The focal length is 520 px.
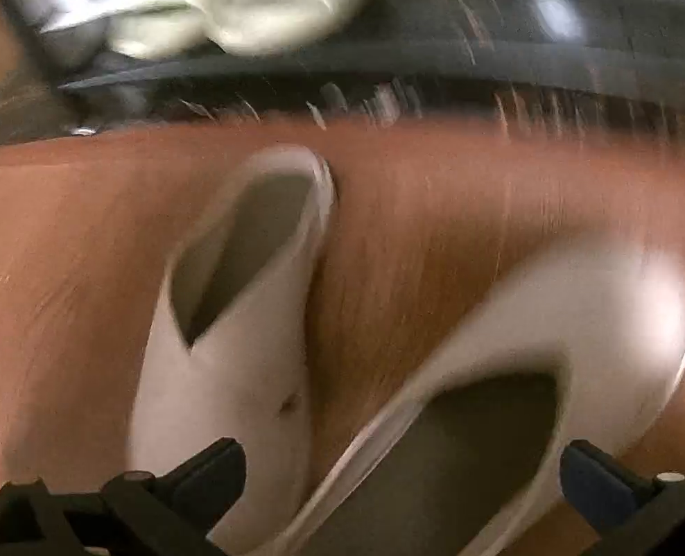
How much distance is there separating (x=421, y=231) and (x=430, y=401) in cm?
10.1

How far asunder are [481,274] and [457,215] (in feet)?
0.139

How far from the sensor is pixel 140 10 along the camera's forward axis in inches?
16.41

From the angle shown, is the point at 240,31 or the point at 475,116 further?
the point at 240,31

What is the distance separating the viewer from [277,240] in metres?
0.300

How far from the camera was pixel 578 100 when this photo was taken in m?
0.322

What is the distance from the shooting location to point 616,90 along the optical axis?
32.2 centimetres

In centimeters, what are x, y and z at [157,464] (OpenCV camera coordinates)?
(-8.2, 7.8, 20.2)

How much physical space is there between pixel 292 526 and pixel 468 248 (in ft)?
0.557

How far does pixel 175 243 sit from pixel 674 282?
11.96 inches

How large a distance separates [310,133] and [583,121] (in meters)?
0.189

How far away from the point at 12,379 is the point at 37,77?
0.273 m

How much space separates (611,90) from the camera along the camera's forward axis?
1.057 ft

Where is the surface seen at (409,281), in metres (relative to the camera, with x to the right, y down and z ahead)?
(0.036, 0.002, 0.275)

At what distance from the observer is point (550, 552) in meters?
0.186

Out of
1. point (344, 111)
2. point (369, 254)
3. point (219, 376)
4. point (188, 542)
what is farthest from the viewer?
point (344, 111)

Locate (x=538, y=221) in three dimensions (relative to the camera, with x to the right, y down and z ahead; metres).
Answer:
(0.109, -0.033, 0.276)

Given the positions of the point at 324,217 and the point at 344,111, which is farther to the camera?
the point at 344,111

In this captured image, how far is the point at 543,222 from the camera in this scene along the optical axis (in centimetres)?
27.5

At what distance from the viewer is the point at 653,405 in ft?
0.674

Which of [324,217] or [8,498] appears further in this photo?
[324,217]

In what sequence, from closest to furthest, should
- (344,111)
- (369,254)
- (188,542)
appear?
(188,542) < (369,254) < (344,111)

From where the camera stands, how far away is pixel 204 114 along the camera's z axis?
409 mm
